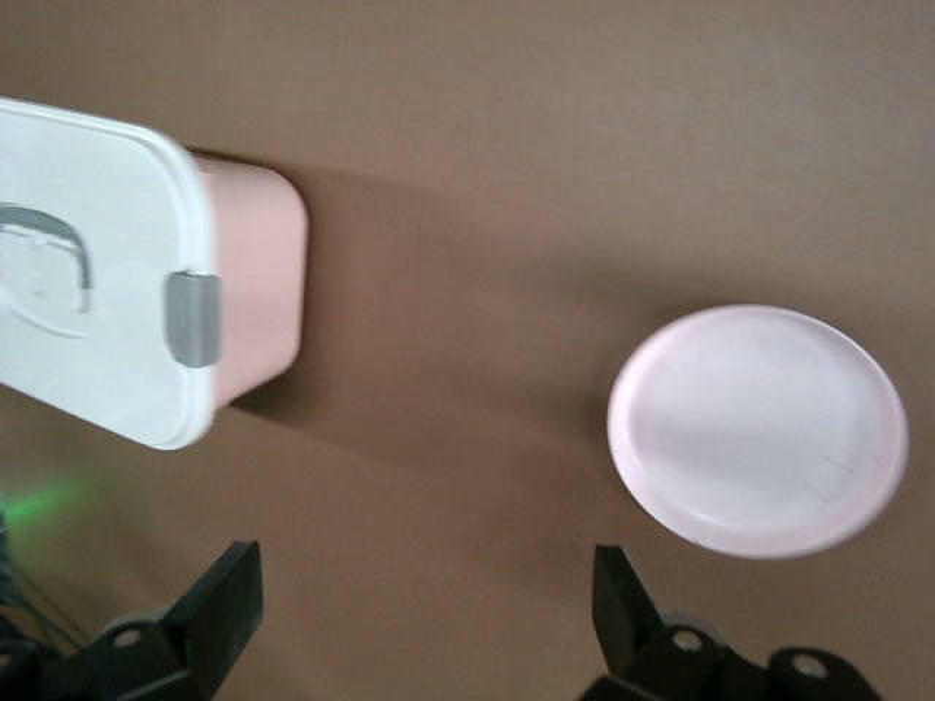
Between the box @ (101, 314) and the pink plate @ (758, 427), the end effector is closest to the pink plate.
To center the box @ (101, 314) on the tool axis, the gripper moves 10.4 inches to the left and 2.3 inches up.
